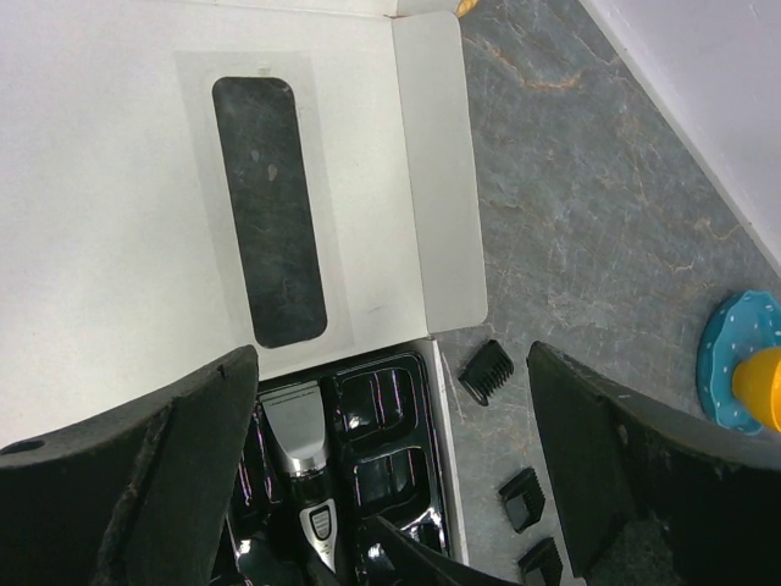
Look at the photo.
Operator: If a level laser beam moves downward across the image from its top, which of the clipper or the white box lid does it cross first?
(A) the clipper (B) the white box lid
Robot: (B)
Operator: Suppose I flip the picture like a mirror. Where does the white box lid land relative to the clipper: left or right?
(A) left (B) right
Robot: (B)
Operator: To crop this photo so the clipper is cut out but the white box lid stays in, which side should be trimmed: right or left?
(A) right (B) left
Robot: (A)
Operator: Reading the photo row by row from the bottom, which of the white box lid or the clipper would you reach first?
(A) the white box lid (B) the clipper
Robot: (B)
